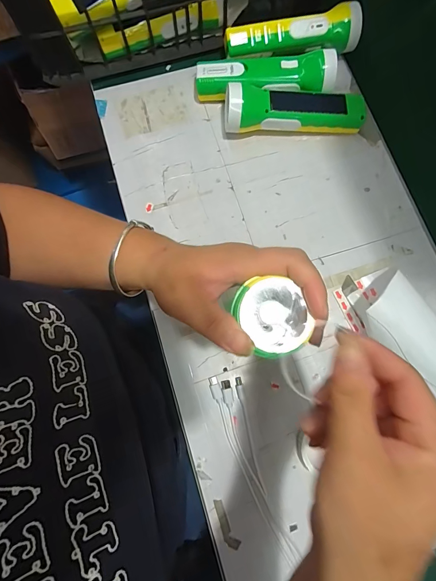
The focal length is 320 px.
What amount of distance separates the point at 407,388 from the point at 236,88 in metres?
0.340

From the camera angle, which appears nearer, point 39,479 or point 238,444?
point 39,479

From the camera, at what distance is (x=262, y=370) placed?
1.153ft

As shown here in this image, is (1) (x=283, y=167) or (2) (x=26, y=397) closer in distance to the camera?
(2) (x=26, y=397)

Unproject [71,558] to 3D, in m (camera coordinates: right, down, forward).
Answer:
(-0.074, 0.136, 0.177)

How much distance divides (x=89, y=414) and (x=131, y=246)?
4.75 inches

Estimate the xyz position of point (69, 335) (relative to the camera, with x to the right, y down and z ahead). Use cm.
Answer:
(-9.9, 2.9, 22.2)

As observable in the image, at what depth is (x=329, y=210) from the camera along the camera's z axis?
1.246 feet

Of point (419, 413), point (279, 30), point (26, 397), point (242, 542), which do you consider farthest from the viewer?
point (279, 30)

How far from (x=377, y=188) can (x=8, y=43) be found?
764mm

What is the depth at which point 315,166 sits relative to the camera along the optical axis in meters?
0.388

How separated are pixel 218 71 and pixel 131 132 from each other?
129 millimetres

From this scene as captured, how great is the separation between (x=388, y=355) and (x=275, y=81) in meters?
0.343

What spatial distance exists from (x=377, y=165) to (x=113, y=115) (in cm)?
33.8

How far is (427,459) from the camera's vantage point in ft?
0.496

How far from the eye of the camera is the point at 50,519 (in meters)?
0.179

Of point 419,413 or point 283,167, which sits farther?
point 283,167

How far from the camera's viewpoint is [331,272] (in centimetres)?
36.7

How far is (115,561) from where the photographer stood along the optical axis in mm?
191

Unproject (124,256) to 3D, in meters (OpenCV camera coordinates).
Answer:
(-0.072, -0.028, 0.254)

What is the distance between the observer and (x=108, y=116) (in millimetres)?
403

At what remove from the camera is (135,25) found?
370 mm

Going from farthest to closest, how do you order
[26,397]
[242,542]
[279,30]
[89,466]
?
[279,30] → [242,542] → [89,466] → [26,397]
